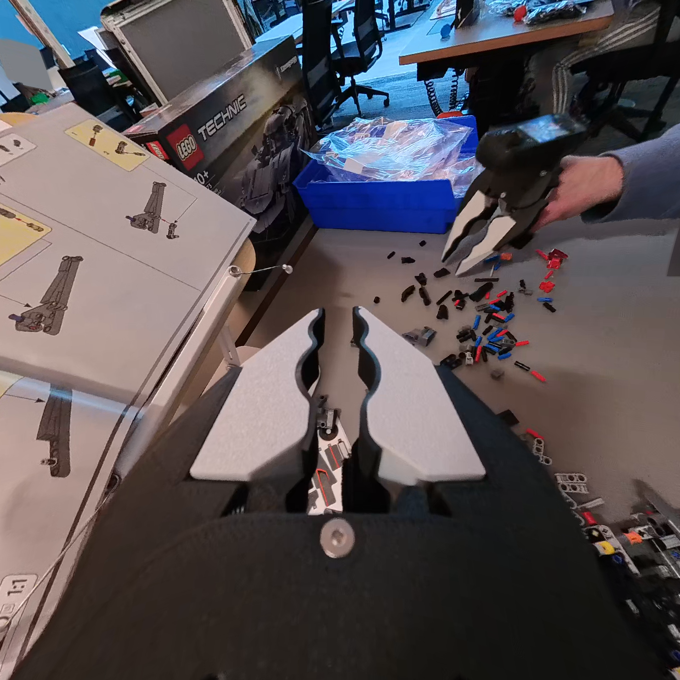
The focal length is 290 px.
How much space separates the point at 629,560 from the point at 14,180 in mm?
540

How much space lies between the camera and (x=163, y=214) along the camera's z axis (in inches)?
10.83

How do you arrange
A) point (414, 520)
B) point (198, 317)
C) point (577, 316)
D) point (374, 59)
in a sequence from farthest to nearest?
point (374, 59)
point (577, 316)
point (198, 317)
point (414, 520)

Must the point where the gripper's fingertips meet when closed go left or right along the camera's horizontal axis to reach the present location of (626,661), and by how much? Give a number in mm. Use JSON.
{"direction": "right", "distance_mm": 40}

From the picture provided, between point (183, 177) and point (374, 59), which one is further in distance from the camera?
point (374, 59)

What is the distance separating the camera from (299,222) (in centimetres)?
62.0

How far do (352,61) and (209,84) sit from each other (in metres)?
2.951

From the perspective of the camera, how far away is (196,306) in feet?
0.825

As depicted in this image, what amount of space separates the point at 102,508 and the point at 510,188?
47.6cm

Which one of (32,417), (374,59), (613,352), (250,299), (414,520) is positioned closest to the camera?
(414,520)

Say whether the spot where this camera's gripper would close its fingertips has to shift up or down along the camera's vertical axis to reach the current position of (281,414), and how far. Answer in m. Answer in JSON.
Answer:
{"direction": "down", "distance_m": 0.036}

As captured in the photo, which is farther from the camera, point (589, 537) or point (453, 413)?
point (589, 537)

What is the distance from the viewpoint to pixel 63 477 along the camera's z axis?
0.520ft

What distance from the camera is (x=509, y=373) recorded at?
0.337 metres

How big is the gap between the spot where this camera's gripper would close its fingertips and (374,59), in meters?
3.586

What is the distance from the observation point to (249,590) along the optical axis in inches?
1.70

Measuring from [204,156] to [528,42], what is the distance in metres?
1.440

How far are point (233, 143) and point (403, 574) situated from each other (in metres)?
0.531

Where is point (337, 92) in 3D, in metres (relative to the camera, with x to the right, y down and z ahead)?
(-0.019, -1.999, 2.309)

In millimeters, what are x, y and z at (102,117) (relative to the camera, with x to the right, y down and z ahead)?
(-2433, -2277, 2918)

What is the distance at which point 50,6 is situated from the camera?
396.2 centimetres

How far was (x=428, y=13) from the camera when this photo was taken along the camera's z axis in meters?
4.557

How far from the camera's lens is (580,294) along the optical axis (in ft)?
1.225

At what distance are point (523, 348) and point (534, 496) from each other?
0.346 meters

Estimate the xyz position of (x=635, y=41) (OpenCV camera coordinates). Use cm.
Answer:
(128.1, -129.3, 123.7)

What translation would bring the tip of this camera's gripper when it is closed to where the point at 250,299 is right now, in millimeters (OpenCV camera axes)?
(-164, -60, 373)
